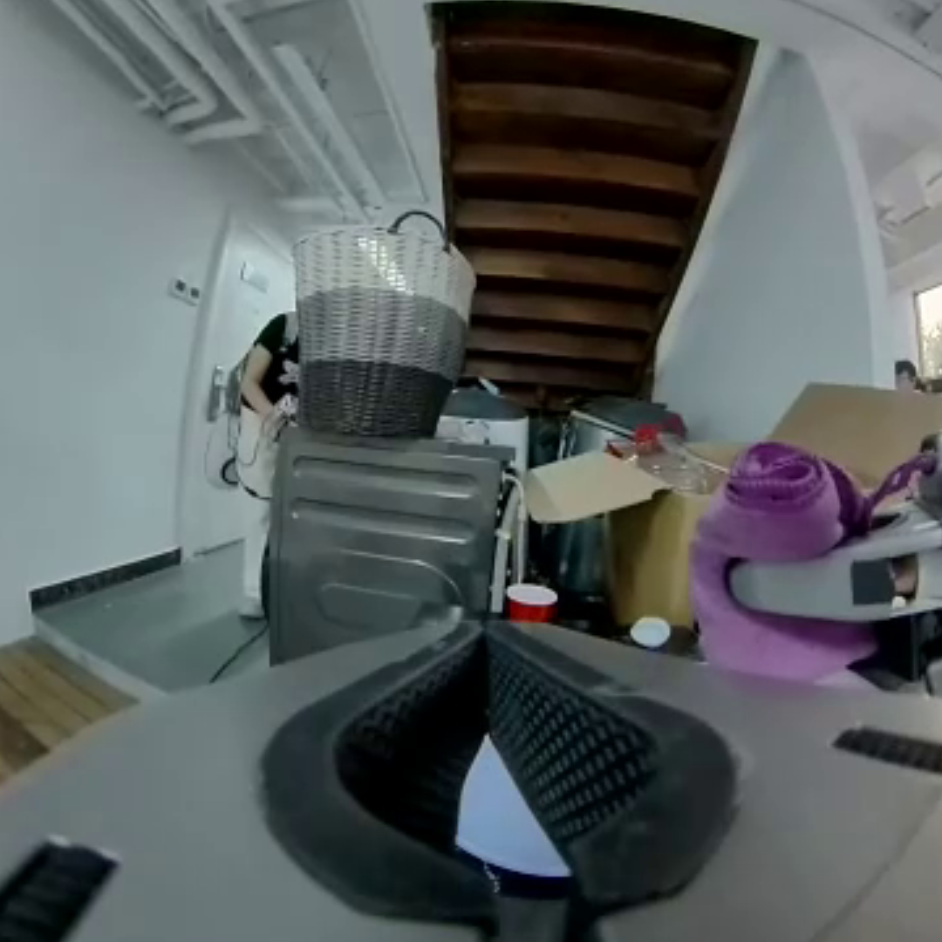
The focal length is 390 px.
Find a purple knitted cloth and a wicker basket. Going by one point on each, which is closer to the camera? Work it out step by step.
Purple knitted cloth: pixel (783, 506), depth ~ 13.9 cm
Wicker basket: pixel (383, 296), depth ~ 72.7 cm
Depths: 13.9 < 72.7
Closer to the camera: purple knitted cloth
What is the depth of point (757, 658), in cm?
16.3
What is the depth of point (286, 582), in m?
0.812
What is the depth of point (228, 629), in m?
1.308
